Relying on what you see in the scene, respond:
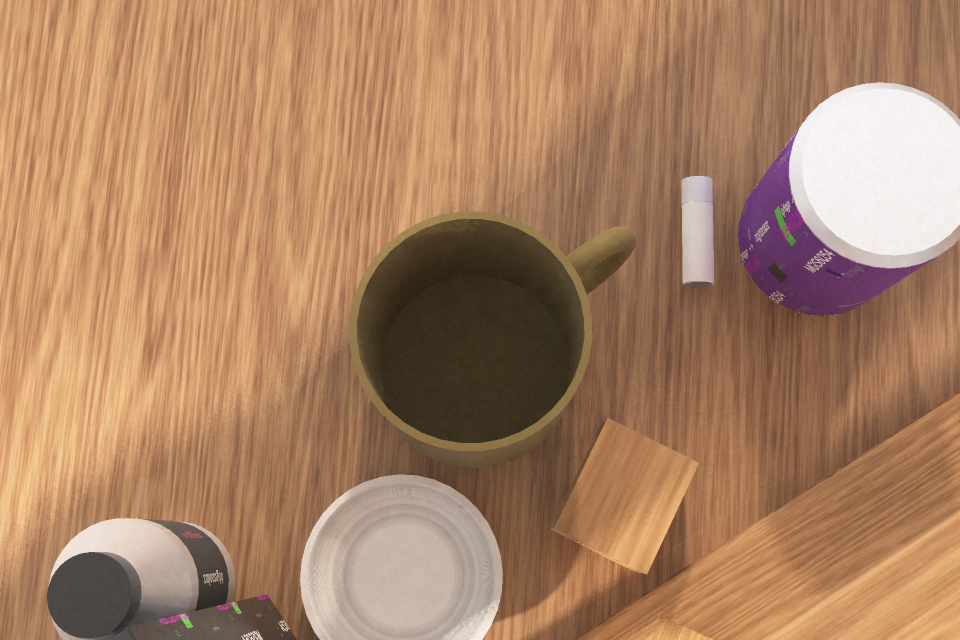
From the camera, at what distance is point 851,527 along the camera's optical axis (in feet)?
1.803

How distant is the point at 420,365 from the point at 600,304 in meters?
0.088

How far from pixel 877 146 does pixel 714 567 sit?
196mm

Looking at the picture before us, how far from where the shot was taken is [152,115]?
59.6 centimetres

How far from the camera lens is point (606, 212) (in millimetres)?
586

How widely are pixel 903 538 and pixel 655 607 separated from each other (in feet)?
0.374

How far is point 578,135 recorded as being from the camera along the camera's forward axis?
59.2 cm

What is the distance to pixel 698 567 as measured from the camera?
0.547 meters

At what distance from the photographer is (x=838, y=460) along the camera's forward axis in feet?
1.851

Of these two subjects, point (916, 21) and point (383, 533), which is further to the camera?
point (916, 21)

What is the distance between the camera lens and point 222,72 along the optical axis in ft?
1.968

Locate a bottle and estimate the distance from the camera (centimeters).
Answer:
[136, 576], 45.1 centimeters

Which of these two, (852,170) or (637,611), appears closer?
(852,170)

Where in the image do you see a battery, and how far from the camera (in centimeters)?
(697, 231), 56.9 centimeters

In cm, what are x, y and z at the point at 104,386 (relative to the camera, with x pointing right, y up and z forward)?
(-17.3, -3.1, 57.4)

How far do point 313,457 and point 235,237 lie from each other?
110 millimetres

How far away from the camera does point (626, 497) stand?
0.518 m

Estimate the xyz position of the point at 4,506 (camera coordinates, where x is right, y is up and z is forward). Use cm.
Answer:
(-21.6, -8.5, 56.4)
